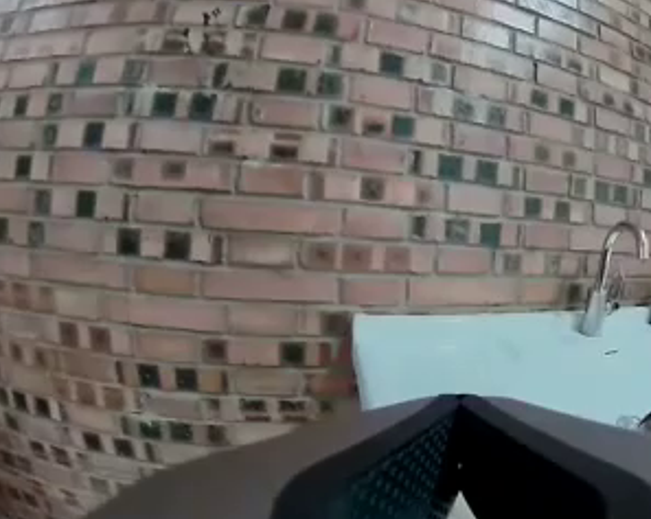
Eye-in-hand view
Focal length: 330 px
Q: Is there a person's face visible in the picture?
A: No, there isn't.
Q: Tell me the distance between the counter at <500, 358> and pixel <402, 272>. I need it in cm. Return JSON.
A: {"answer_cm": 23.3}
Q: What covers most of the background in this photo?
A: A wall of brick-like tiles
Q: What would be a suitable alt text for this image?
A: A gripper in front of a pinkish tiled wall, with a metal faucet on a pale surface at the right.
